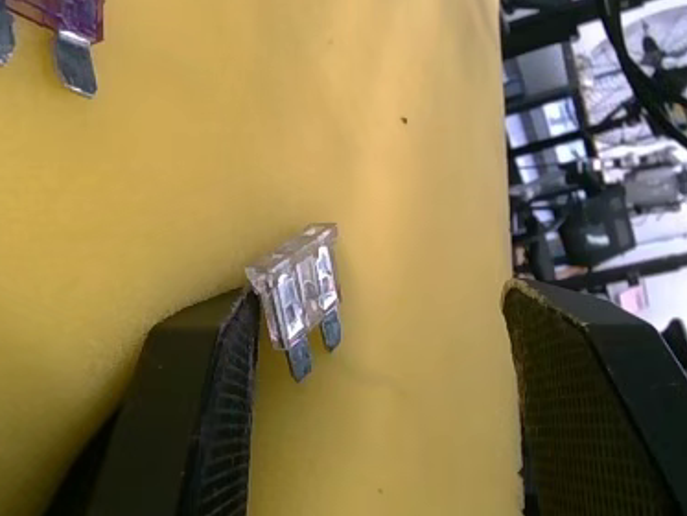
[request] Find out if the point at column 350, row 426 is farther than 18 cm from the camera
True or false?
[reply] false
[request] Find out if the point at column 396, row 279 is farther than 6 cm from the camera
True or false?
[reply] true
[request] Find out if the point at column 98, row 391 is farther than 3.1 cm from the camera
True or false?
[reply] true
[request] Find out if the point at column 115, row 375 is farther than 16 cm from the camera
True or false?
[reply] false
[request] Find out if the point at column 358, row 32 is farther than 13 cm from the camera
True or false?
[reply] true
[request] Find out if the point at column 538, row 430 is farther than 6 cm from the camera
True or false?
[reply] true
